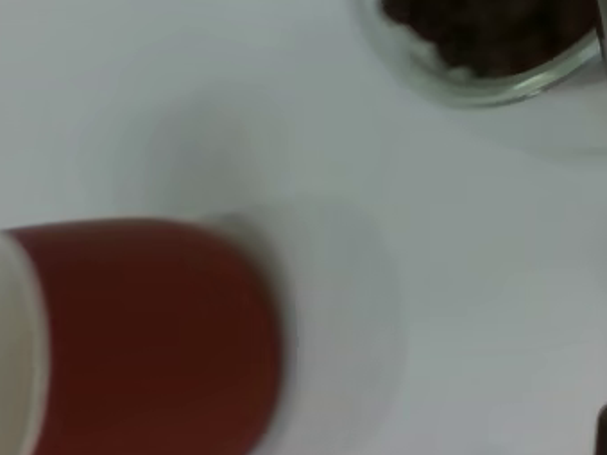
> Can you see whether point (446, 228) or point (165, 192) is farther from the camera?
point (165, 192)
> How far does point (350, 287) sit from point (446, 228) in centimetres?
4.3
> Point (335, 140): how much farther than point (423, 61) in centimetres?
12.7
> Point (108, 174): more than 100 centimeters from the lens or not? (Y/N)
N
